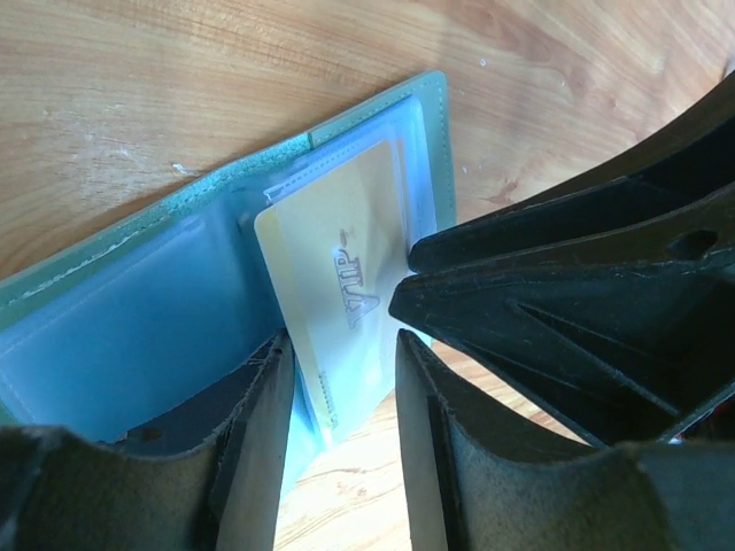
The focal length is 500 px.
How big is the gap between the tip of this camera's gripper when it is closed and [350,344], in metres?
0.009

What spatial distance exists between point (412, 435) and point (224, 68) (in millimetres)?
96

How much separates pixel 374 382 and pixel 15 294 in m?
0.111

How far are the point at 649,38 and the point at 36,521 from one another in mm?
361

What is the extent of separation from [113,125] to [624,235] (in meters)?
0.118

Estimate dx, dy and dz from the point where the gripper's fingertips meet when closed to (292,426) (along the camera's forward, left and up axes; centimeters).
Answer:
(0.2, 1.6, -2.7)

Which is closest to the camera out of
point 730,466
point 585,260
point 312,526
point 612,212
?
point 730,466

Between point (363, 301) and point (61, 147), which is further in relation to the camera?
point (363, 301)

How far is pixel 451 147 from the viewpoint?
0.191 meters

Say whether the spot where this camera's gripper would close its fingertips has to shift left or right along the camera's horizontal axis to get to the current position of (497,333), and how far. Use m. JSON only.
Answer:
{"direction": "right", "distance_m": 0.045}

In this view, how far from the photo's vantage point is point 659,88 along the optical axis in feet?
1.083

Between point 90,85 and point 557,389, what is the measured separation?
0.141 m

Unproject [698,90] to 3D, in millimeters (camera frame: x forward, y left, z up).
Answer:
(389, -254, 142)

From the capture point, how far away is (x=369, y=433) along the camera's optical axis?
0.656 feet

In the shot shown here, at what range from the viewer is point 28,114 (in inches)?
3.67

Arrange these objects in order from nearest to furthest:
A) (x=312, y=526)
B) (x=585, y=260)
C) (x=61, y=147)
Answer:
1. (x=61, y=147)
2. (x=585, y=260)
3. (x=312, y=526)

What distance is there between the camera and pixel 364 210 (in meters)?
0.150

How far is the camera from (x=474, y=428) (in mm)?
78

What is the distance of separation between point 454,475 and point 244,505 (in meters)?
0.030

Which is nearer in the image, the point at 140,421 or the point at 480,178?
the point at 140,421

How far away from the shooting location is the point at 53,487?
3.1cm

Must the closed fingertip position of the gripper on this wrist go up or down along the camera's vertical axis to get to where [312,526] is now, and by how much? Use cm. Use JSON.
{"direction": "down", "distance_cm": 7.8}

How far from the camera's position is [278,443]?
10.7cm

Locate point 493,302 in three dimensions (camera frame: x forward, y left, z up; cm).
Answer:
(13.7, -3.4, -0.7)

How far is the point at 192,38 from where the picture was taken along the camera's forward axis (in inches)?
4.41

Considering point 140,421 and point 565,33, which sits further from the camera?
point 565,33

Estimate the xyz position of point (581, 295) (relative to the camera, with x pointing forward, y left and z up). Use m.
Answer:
(0.126, -0.053, -0.005)
